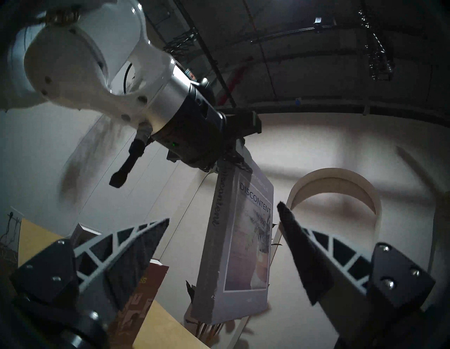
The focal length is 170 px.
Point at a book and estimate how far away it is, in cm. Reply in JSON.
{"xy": [233, 272], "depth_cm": 20.8}
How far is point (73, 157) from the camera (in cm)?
153.0
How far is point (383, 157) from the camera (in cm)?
138.1
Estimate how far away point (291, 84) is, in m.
3.65
